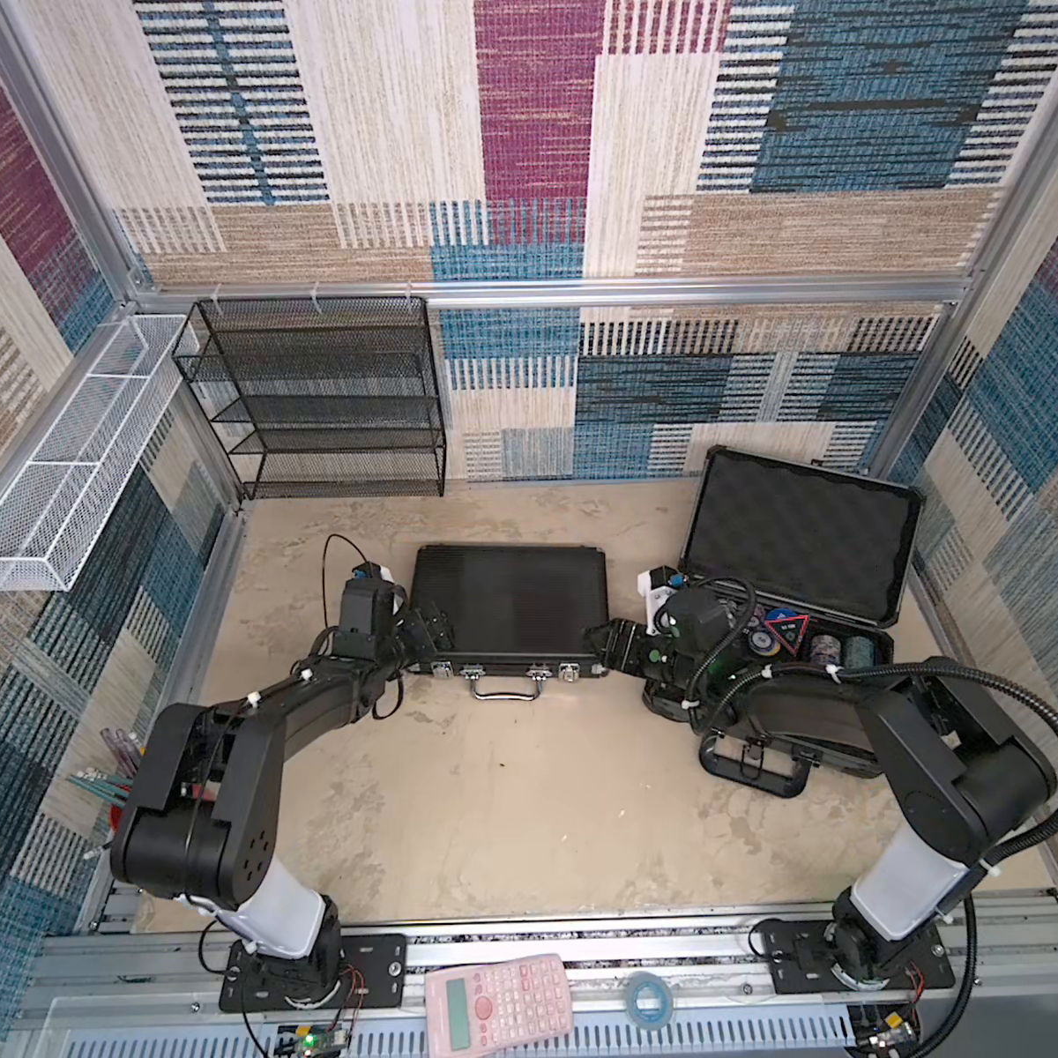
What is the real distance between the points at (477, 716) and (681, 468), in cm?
61.6
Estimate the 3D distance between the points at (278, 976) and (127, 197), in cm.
94.2
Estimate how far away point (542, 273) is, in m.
0.958
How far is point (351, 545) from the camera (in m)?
0.876
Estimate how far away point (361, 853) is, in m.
0.835
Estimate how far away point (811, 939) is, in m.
0.759
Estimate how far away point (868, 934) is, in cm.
65.5
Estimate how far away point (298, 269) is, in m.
0.940
